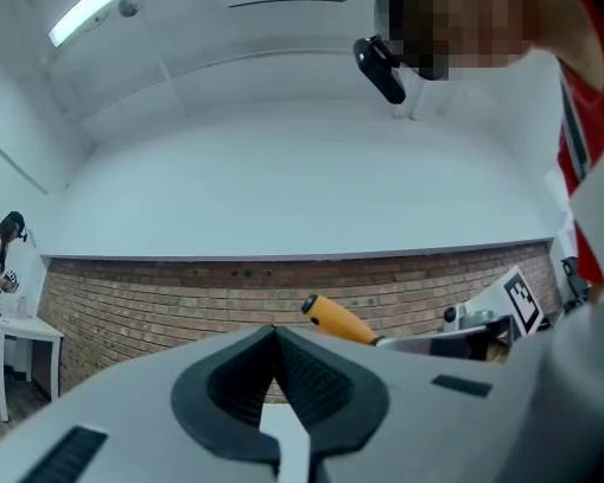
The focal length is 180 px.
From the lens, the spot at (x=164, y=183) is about 103.3 cm away.
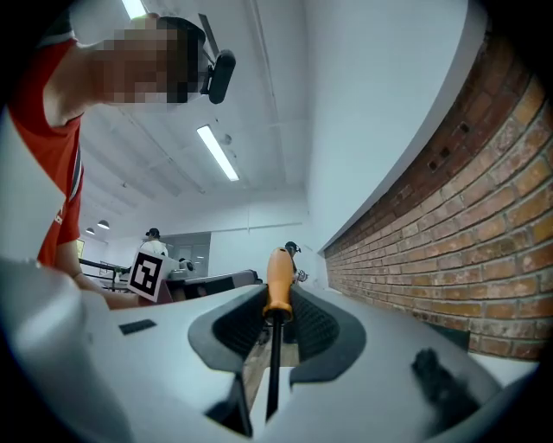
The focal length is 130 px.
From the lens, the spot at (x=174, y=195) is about 341.3 cm away.
